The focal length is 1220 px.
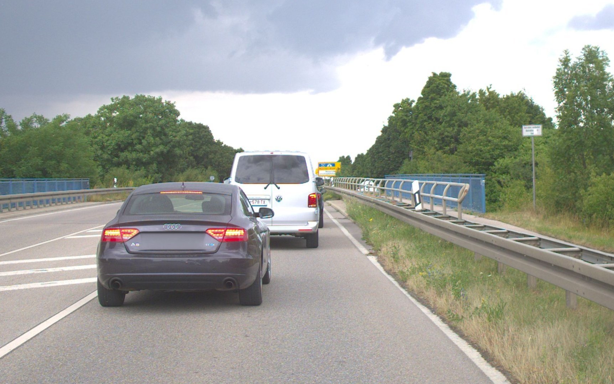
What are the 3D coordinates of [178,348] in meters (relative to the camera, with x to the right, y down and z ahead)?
(-1.11, 1.34, 10.52)

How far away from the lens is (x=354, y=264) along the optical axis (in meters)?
20.1

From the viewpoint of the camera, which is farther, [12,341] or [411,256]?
[411,256]

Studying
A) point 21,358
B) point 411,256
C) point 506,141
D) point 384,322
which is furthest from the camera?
point 506,141

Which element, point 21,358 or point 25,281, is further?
point 25,281

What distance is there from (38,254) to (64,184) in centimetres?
3703

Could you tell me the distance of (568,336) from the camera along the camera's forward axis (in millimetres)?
9505

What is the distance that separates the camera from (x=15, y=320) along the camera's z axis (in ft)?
41.6

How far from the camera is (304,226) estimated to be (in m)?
23.9

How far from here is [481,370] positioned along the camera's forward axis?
9.33 m

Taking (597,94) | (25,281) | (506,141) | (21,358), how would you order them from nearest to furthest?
(21,358) → (25,281) → (597,94) → (506,141)

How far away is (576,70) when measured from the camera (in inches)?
1332

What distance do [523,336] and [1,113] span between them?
60.4m

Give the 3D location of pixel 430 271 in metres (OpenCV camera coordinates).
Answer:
(1.66, 1.06, 16.37)

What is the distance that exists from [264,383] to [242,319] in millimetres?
3776

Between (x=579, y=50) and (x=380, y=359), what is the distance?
25508 mm

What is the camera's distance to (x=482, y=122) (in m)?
71.5

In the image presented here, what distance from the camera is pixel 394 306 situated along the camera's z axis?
541 inches

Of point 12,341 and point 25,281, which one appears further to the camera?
point 25,281

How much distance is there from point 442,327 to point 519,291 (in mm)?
1521

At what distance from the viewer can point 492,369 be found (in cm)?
935

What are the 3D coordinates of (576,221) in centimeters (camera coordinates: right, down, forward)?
(690, 75, 3121)

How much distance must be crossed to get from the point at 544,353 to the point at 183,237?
4920 millimetres
